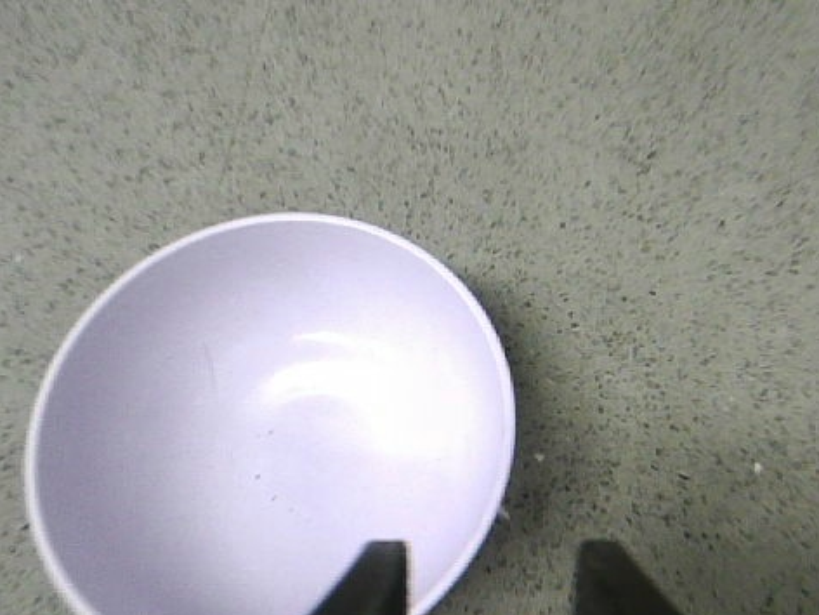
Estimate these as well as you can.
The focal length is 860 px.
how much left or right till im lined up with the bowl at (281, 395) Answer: For the bowl at (281, 395): 2.8 inches left.
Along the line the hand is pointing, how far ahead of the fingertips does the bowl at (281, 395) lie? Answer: Close to 6.7 inches.
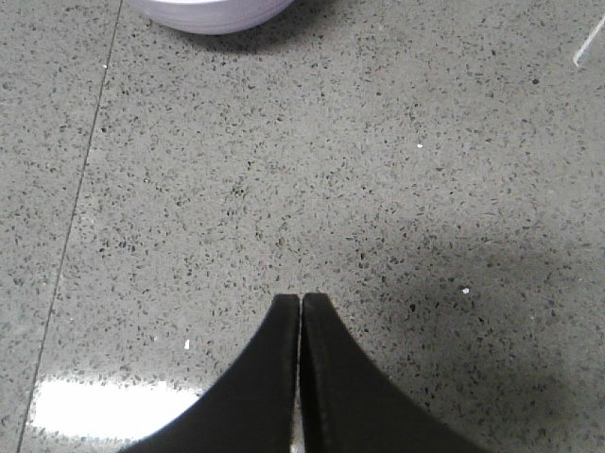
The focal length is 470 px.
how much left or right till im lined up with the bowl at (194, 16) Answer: For the bowl at (194, 16): 1.9 inches left.
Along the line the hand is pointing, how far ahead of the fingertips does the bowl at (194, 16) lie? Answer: Close to 5.5 inches.
